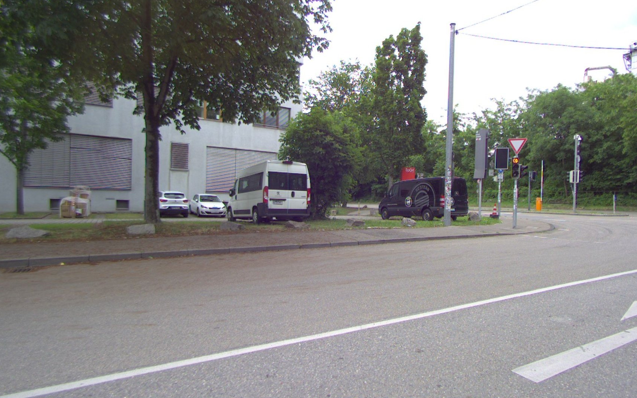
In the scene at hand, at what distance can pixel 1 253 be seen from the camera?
781 centimetres

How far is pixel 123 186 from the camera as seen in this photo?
26016 mm

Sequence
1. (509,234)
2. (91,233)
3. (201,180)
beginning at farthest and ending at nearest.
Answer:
(201,180) > (509,234) > (91,233)

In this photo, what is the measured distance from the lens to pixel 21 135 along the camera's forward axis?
2060cm

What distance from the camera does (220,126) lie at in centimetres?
2918

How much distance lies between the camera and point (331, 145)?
17233 mm

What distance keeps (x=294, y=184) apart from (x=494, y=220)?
11.1m

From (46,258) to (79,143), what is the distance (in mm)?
20366

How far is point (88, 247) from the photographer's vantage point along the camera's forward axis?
8.71m

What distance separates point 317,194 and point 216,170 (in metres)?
13.6

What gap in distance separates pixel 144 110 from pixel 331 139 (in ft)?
25.7

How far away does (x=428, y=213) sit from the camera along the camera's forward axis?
19054mm

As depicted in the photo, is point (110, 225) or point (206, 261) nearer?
point (206, 261)

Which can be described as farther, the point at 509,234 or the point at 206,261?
the point at 509,234

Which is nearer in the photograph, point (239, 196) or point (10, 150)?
point (239, 196)

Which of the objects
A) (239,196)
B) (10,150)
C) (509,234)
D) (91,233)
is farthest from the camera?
(10,150)

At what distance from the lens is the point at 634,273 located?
7069mm

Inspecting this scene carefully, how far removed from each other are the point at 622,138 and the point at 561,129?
6.04 m

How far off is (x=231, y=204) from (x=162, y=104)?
16.8ft

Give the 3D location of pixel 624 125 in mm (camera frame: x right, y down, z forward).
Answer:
(26771, -6144, 31003)

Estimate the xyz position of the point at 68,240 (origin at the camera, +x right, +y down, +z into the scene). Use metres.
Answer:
(-6.30, 1.02, 9.60)

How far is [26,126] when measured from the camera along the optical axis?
846 inches

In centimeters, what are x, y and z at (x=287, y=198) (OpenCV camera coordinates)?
(-120, -3, 1457)
